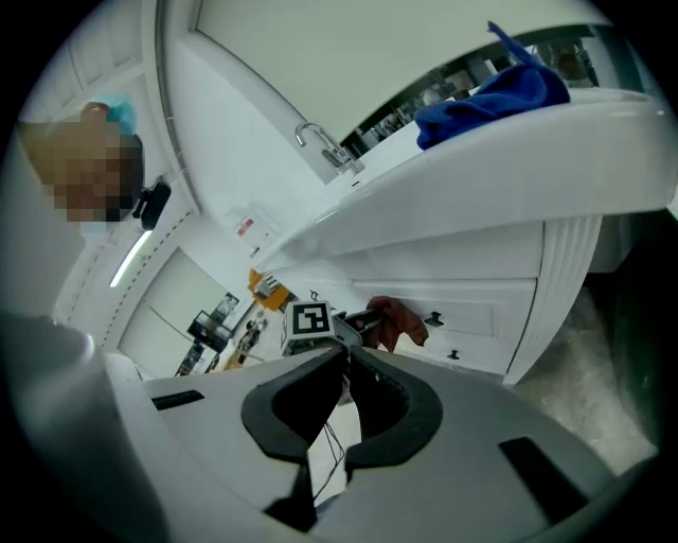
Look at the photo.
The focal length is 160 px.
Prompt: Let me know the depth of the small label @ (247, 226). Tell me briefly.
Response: Roughly 134.2 centimetres from the viewpoint.

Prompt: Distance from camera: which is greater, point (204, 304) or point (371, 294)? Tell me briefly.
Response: Point (204, 304).

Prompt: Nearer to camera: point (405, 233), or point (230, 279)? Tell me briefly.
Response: Point (405, 233) is nearer.

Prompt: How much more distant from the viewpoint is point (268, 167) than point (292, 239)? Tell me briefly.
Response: Point (268, 167) sits 60.7 centimetres further back.

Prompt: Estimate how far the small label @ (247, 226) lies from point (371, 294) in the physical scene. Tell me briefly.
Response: Straight line: 147.3 centimetres.

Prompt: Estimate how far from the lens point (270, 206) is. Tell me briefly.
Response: Roughly 118.8 centimetres.

